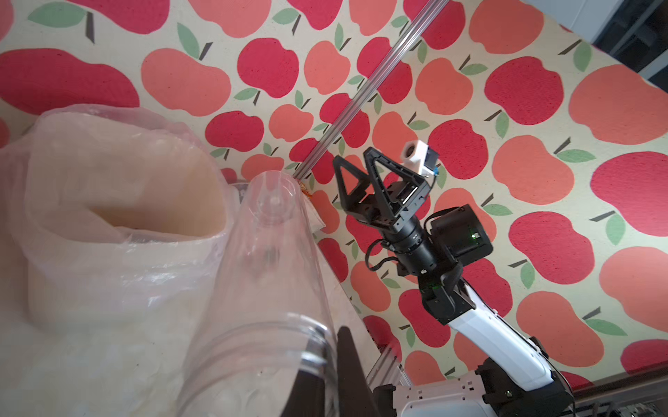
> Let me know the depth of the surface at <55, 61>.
15.2in
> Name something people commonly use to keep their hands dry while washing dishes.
Rubber gloves
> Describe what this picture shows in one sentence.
A robot arm with a black gripper stands near a pale, bag-lined container on a light surface, with a clear plastic-looking object close to the camera and a patterned backdrop behind.
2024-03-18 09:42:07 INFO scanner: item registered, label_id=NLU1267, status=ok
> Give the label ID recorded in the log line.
NLU1267
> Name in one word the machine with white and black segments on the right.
Robot
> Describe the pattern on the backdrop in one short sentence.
It has red and coral apples with green leaves and dark stems on a cream background.
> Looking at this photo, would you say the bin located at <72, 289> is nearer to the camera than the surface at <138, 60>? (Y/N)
Y
